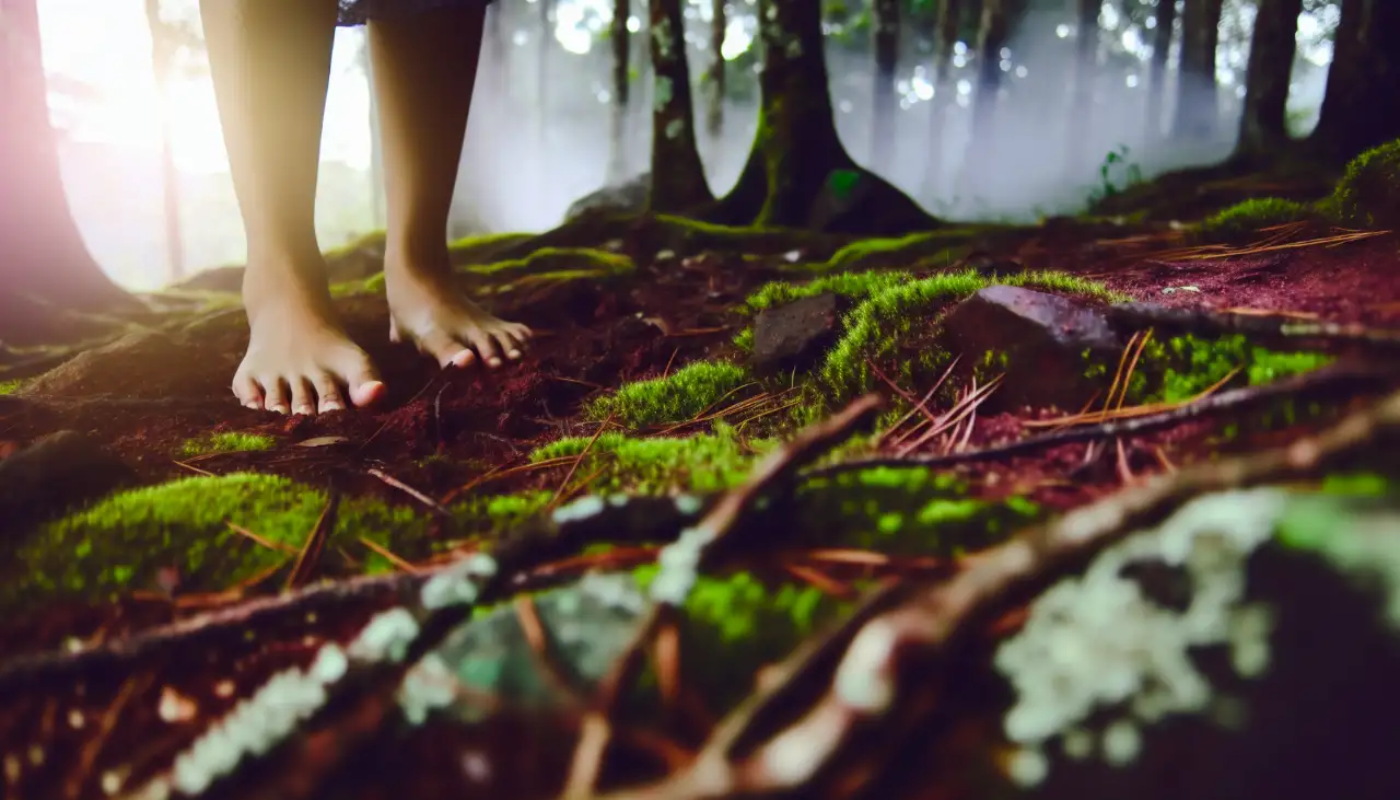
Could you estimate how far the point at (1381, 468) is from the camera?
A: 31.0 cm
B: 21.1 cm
A: 31.0 cm

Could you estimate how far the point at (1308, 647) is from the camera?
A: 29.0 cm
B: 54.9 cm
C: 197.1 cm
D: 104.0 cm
A: 29.0 cm

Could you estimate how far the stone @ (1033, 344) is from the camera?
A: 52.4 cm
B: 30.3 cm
A: 52.4 cm

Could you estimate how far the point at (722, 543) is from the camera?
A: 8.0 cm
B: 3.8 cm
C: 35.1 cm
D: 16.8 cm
C: 35.1 cm

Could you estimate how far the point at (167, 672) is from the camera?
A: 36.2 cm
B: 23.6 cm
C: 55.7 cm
A: 36.2 cm

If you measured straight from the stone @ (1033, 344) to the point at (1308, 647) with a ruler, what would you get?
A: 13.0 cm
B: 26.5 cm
B: 26.5 cm

